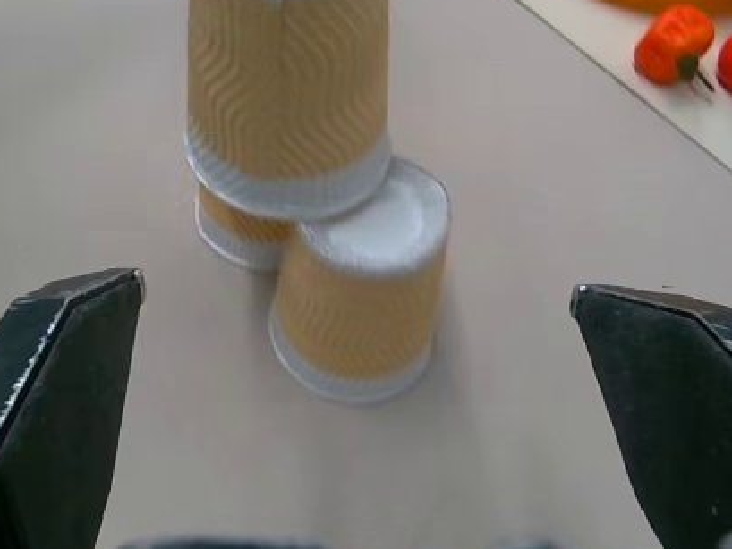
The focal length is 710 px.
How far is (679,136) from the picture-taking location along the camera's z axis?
1.297 feet

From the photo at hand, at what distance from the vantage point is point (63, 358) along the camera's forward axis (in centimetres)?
6.8

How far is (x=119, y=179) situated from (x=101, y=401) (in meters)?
0.28

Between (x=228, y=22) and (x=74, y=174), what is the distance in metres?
0.18

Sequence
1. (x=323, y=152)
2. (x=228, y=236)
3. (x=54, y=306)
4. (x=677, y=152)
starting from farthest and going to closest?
(x=677, y=152), (x=228, y=236), (x=323, y=152), (x=54, y=306)

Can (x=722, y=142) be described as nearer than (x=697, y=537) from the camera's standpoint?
No

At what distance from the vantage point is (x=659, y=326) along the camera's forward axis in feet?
0.27

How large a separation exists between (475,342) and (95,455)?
0.25m

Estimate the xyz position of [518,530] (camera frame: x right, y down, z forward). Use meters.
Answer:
(0.056, 0.095, 0.269)

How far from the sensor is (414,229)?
0.24 meters

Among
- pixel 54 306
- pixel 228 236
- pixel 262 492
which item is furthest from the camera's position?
pixel 228 236

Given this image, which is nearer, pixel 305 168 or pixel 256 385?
pixel 305 168

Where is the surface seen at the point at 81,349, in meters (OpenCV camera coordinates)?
(-0.030, 0.008, 0.073)

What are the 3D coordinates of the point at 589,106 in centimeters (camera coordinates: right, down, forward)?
(12.4, -9.4, 40.3)

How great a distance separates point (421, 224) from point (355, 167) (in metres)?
0.03

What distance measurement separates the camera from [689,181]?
37.8 centimetres

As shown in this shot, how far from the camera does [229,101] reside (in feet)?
0.69

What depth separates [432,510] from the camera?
26.9 cm

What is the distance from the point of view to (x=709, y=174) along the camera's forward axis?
1.253ft

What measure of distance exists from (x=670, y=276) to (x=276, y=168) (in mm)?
211

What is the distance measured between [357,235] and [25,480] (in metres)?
0.18

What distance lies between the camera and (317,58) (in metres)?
0.20

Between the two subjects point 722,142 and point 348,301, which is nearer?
point 348,301
